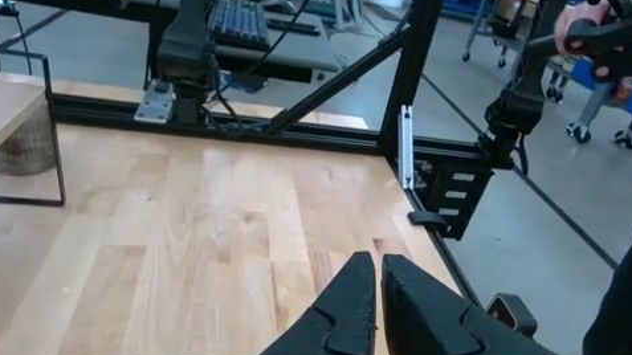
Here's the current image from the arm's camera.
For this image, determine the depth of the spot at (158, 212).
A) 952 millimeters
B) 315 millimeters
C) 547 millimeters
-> C)
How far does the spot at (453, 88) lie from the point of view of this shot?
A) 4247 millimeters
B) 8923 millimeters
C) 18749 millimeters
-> A)
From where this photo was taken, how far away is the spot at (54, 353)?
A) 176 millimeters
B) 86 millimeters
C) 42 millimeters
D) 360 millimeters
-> D)
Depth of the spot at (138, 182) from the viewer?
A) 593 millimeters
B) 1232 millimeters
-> A)
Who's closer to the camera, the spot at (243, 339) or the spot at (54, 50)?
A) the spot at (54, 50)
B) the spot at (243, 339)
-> B)
